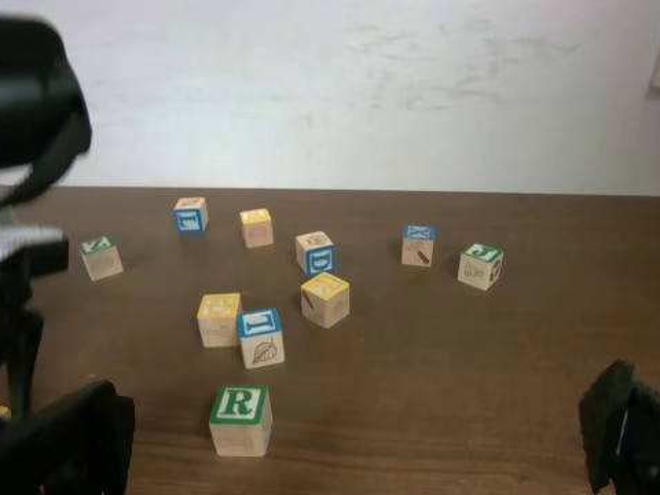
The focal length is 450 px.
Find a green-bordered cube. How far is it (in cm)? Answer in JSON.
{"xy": [99, 253], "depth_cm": 43.5}
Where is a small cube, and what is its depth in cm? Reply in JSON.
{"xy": [325, 290], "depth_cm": 36.7}
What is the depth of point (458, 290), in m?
0.42
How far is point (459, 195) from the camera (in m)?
0.60
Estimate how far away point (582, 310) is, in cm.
38.7
